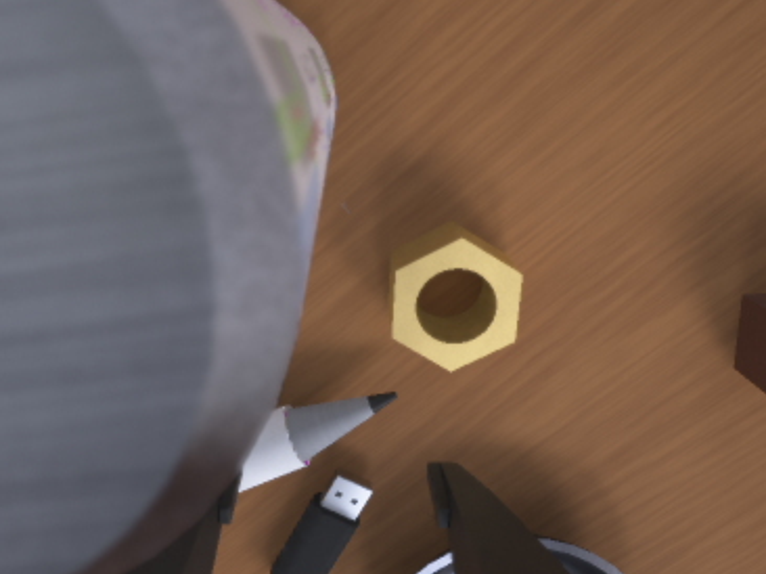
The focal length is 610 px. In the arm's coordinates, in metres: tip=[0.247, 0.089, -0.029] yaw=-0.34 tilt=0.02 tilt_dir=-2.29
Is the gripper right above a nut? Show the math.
Nut: at (469, 325)
Spot straight below the gripper: (337, 354)
Gap right in the picture ~ 0.036 m
Gap up in the picture ~ 0.014 m
Picture right, in the arm's axes = (cos(yaw), sin(yaw)) = (cos(-0.34), sin(-0.34)) = (0.943, -0.333)
Picture up, in the arm's axes = (-sin(yaw), cos(yaw)) = (0.333, 0.943)
Move = gap right * picture right + gap up * picture up = 0.036 * (0.943, -0.333) + 0.014 * (0.333, 0.943) = (0.039, 0.001) m
New position = tip + move = (0.247, 0.089) + (0.039, 0.001) = (0.286, 0.090) m
Length of the move = sqrt(0.039**2 + 0.001**2) = 0.039 m
Lined up (within 0.02 m)? 0.039 >= 0.02, so no
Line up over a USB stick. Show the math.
USB stick: at (319, 539)
Spot straight below the gripper: (337, 354)
Gap right in the picture ~ -0.005 m
Gap up in the picture ~ -0.057 m
Picture right, in the arm's axes = (cos(yaw), sin(yaw)) = (cos(-0.34), sin(-0.34)) = (0.943, -0.333)
Picture up, in the arm's axes = (-sin(yaw), cos(yaw)) = (0.333, 0.943)
Move = gap right * picture right + gap up * picture up = -0.005 * (0.943, -0.333) + (-0.057) * (0.333, 0.943) = (-0.024, -0.052) m
New position = tip + move = (0.247, 0.089) + (-0.024, -0.052) = (0.223, 0.037) m
Length of the move = sqrt((-0.024)**2 + (-0.052)**2) = 0.057 m
Lined up to begin with (within 0.02 m)? 0.057 >= 0.02, so no
